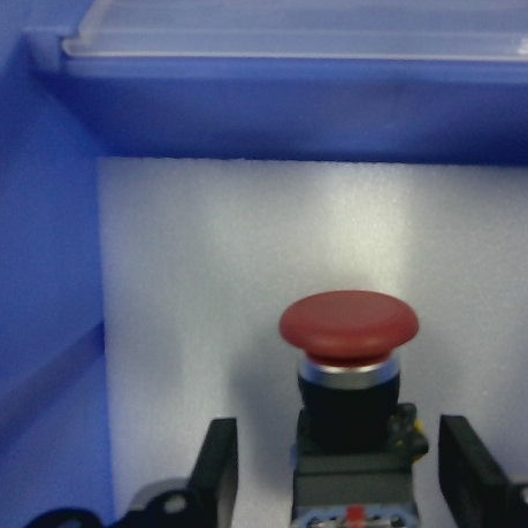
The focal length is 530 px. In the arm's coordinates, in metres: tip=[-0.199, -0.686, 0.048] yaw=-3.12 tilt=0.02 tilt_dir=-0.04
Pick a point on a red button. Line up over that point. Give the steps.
Red button: at (343, 327)
Going straight down, the gripper lands at: (337, 444)
Gap right in the picture ≈ 0.002 m
Gap up in the picture ≈ 0.040 m
Picture right, in the arm's axes = (cos(yaw), sin(yaw)) = (cos(-3.12), sin(-3.12)) = (-1.000, -0.022)
Picture up, in the arm's axes = (-sin(yaw), cos(yaw)) = (0.022, -1.000)
Move = gap right × picture right + gap up × picture up = 0.002 × (-1.000, -0.022) + 0.040 × (0.022, -1.000) = (-0.001, -0.040) m
New position = tip + move = (-0.199, -0.686) + (-0.001, -0.040) = (-0.200, -0.726) m
Distance to move = √((-0.001)² + (-0.040)²) = 0.040 m
Lined up already (within 0.02 m)? 0.040 ≥ 0.02, so no
